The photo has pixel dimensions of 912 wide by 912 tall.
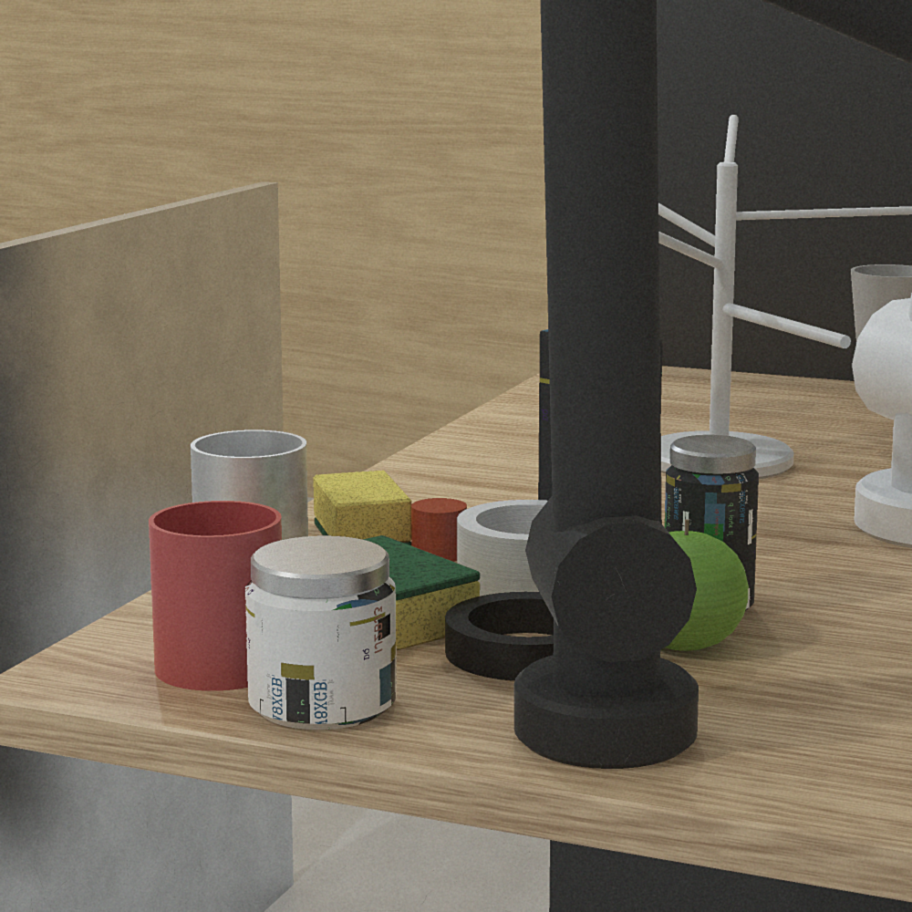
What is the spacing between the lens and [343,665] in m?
1.180

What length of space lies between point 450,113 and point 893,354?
247.4cm

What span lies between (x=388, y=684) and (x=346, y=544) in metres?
0.088

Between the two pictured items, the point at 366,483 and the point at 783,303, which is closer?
the point at 366,483

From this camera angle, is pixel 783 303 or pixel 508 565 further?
pixel 783 303

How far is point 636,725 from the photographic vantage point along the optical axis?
1.129 m

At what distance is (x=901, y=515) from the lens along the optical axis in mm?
1540

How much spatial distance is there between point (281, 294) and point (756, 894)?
2226mm

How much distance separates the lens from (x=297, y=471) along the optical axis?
1457mm

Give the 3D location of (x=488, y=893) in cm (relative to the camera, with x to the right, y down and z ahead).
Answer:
(4.0, 54.1, 253.5)

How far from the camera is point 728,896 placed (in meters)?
2.310

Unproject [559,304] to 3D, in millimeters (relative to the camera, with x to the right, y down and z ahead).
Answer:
(56, -82, 1103)

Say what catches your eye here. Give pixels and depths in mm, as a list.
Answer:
- cylinder [436, 525]: 1503 mm
- mug [204, 589]: 1239 mm

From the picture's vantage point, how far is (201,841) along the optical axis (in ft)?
7.611

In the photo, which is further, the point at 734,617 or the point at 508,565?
the point at 508,565

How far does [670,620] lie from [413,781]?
0.169m

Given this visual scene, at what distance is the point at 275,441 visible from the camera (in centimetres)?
150.8

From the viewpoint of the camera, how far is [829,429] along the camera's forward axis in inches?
75.41
